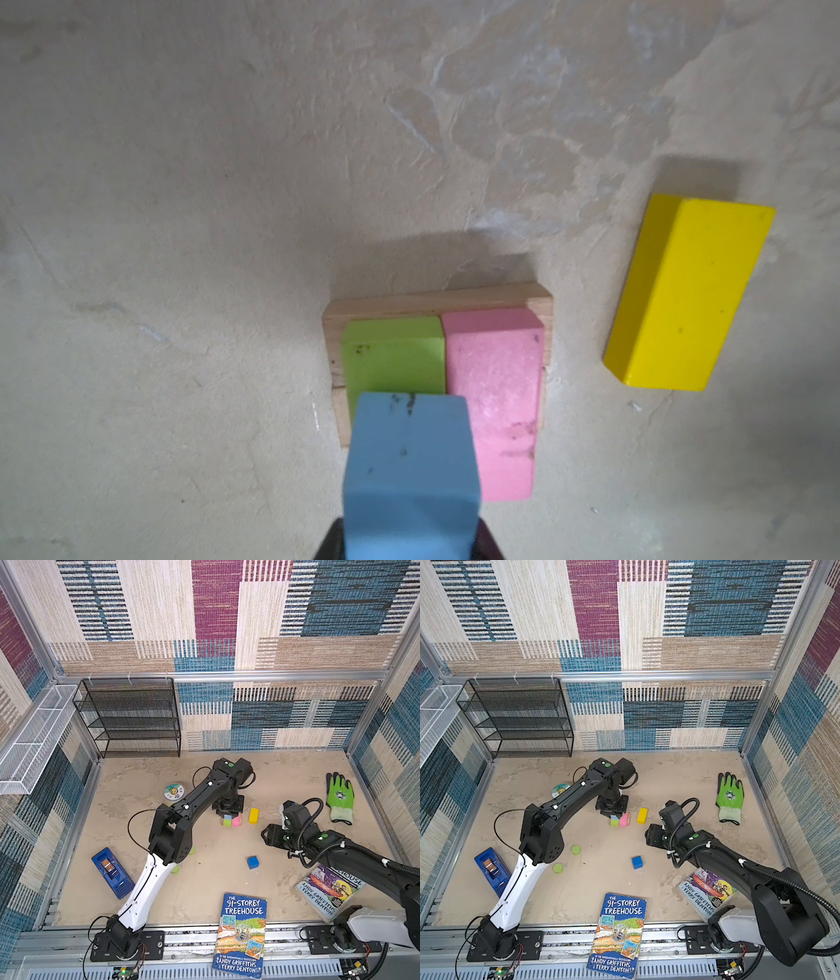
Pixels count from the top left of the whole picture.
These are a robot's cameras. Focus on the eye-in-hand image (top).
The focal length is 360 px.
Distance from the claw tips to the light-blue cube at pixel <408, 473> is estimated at 21 mm.
